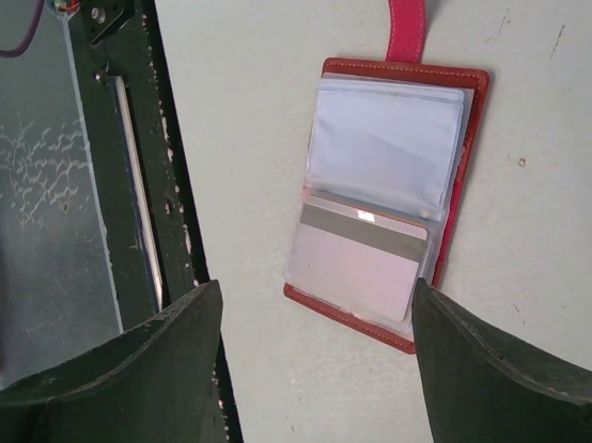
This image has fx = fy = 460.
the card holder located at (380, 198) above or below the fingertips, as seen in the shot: above
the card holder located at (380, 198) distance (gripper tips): 13 cm
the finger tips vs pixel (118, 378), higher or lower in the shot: higher
